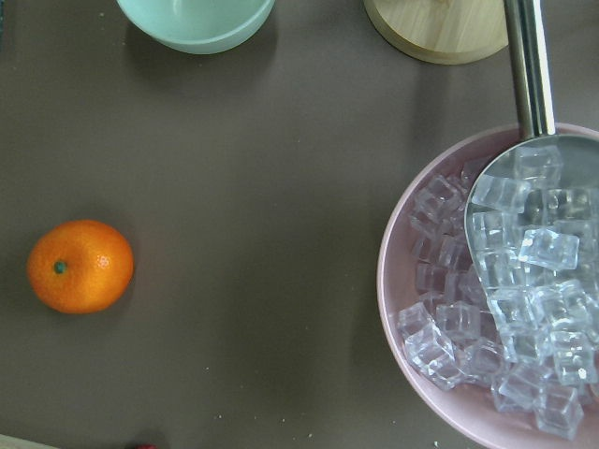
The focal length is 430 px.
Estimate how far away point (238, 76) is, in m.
0.382
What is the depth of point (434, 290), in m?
0.323
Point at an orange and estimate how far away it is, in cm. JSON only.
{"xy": [80, 267], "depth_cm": 31.7}
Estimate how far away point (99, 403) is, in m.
0.358
